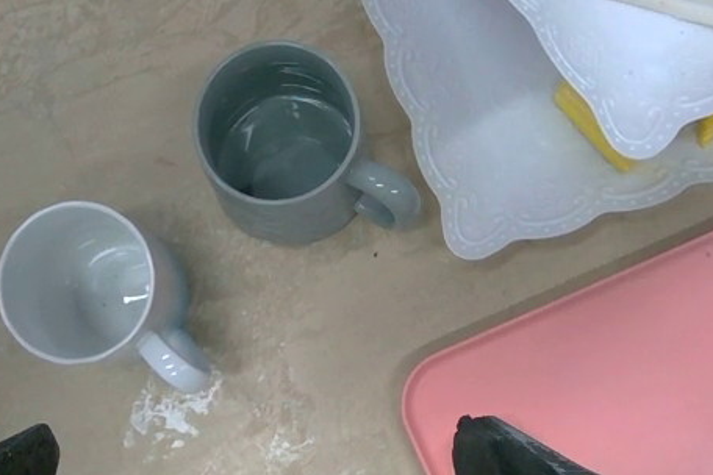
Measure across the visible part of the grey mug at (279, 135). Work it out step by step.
Physical span: about 11.6 cm
Edges: (229, 56), (338, 229)
Apparent span = sqrt((338 - 229)^2 + (229 - 56)^2) = 204 px
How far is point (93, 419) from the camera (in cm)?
43.7
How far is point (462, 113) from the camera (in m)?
0.424
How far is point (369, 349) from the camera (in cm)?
42.3
